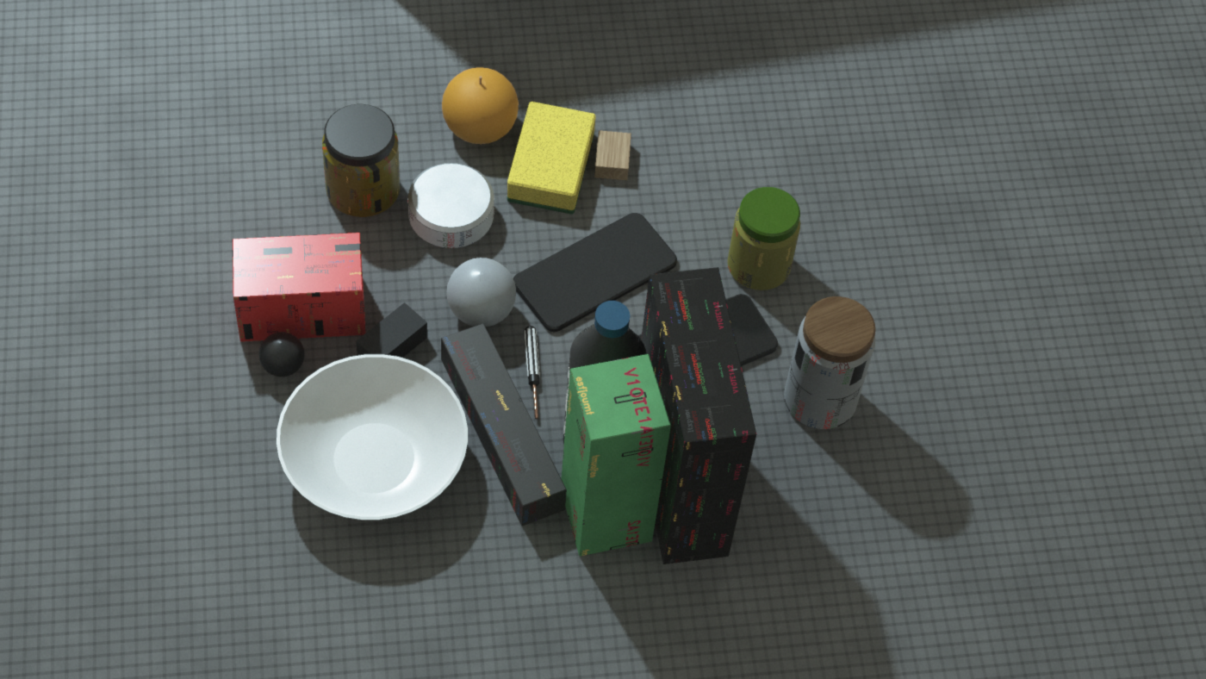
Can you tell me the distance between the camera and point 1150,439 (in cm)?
209.6

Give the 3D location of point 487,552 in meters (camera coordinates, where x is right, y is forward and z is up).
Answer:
(-0.105, 1.992, -0.194)

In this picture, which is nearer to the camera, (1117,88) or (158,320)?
(158,320)

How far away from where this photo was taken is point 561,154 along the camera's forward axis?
2.196 m

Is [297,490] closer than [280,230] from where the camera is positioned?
Yes

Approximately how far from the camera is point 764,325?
213.1cm

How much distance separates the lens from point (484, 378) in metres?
2.043

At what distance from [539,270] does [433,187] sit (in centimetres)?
13.5

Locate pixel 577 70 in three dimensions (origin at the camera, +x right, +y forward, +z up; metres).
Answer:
(-0.027, 2.299, 0.283)

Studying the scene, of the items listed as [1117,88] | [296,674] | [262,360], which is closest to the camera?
[296,674]

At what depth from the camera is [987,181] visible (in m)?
2.250

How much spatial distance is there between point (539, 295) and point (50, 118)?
541mm

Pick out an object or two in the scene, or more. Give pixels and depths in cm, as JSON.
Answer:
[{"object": "screwdriver", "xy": [532, 363], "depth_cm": 209.0}, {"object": "ball", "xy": [282, 354], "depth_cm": 204.6}]

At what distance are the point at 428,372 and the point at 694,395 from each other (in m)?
0.317

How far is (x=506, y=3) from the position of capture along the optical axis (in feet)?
7.686

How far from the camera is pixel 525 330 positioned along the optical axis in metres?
2.112

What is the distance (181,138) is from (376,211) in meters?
0.223

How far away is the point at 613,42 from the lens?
2.322 meters
